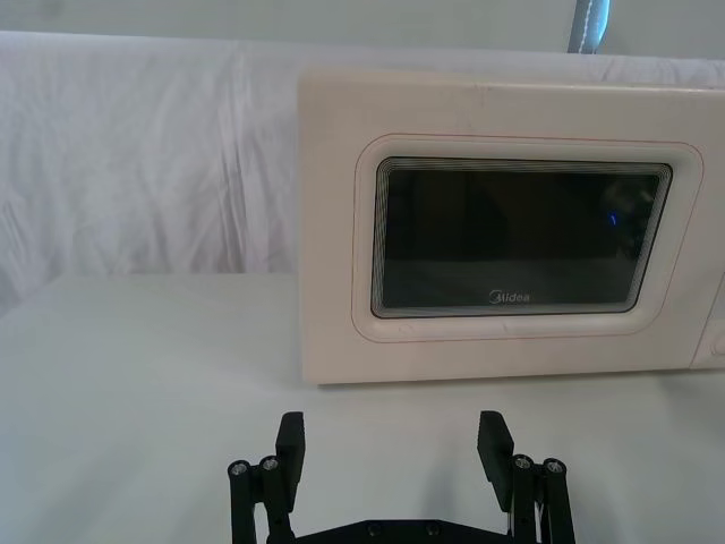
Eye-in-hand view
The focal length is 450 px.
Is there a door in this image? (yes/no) Yes
